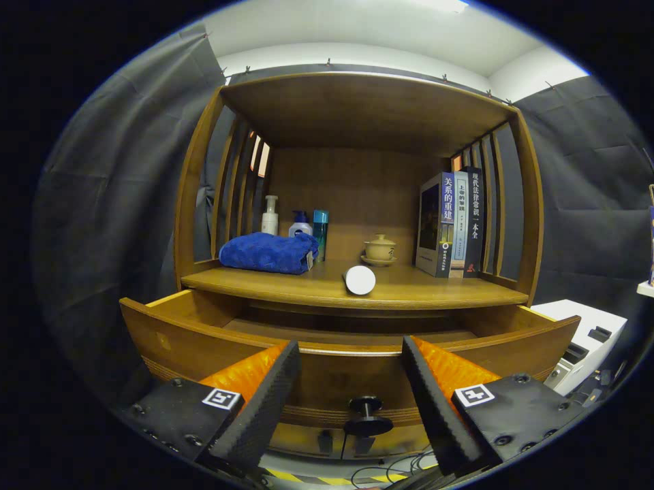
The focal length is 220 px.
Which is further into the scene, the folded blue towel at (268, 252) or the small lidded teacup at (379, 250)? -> The small lidded teacup
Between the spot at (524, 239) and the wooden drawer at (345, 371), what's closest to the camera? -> The wooden drawer at (345, 371)
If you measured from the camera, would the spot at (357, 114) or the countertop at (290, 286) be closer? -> The countertop at (290, 286)
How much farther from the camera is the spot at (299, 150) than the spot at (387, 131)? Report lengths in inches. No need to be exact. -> 7 inches
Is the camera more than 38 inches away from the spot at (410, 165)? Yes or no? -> No
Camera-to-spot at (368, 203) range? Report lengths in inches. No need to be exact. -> 26 inches
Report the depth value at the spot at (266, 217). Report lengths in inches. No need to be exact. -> 24 inches
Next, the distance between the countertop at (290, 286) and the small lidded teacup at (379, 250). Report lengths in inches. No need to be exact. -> 11 inches
